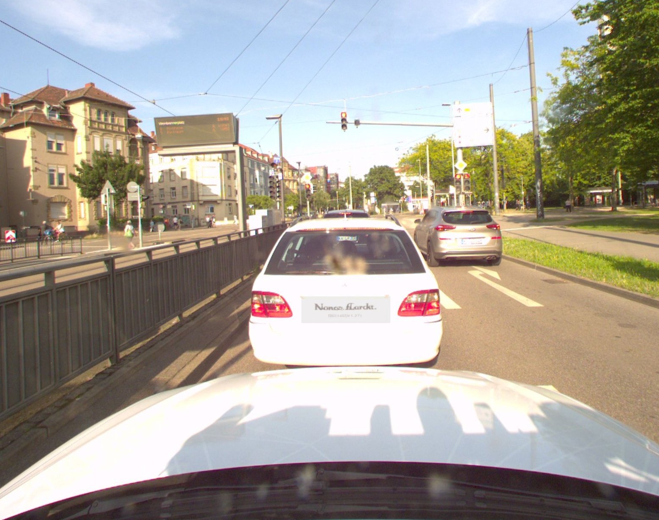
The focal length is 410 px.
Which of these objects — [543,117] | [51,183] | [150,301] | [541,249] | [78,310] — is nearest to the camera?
[78,310]

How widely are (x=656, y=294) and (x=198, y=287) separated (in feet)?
22.9

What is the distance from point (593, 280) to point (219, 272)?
6966 millimetres

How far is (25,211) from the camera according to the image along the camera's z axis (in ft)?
149

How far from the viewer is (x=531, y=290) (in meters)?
7.60

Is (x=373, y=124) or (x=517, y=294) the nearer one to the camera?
(x=517, y=294)

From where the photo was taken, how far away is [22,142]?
44540mm

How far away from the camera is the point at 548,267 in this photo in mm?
9711

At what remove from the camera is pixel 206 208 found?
7262 cm

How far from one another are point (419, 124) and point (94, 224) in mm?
43595

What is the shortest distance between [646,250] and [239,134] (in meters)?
10.7

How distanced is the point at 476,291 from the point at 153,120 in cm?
718

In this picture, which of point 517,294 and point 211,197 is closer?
point 517,294

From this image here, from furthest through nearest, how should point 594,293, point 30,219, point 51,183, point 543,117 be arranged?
point 51,183
point 30,219
point 543,117
point 594,293

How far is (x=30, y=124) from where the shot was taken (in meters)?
43.9

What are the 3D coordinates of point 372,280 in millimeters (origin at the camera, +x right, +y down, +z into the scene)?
(359, 160, 3457)

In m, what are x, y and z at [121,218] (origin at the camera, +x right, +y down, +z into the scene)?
(-25.58, -5.25, 51.91)

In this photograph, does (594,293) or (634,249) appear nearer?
(594,293)

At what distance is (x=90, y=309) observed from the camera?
3531 millimetres

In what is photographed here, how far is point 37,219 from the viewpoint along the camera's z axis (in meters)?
45.4

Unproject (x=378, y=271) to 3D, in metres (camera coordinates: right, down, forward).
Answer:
(0.41, 0.08, 3.48)

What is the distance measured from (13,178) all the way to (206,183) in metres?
31.5

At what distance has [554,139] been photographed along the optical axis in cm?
2195
